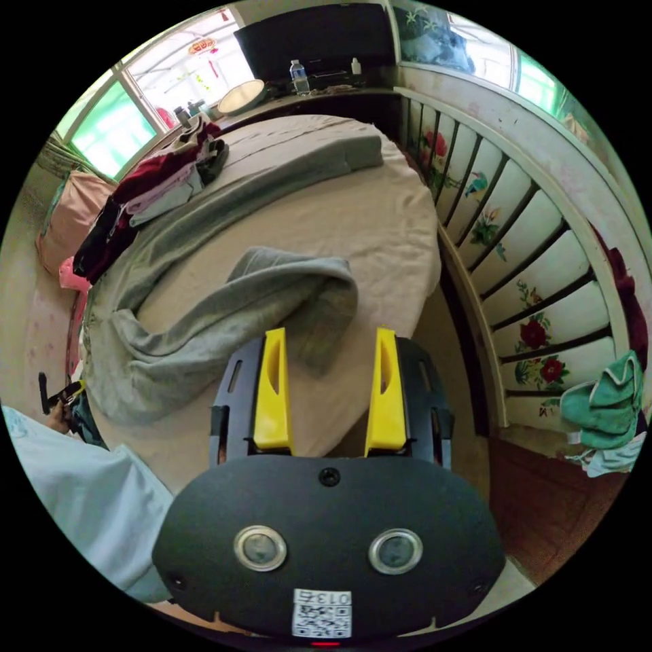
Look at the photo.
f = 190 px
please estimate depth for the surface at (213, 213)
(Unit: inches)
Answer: 13.1
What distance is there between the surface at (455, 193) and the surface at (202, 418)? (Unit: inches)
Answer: 46.8
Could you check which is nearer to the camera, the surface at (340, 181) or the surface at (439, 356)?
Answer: surface at (340, 181)
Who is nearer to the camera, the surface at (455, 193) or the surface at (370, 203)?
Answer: surface at (370, 203)
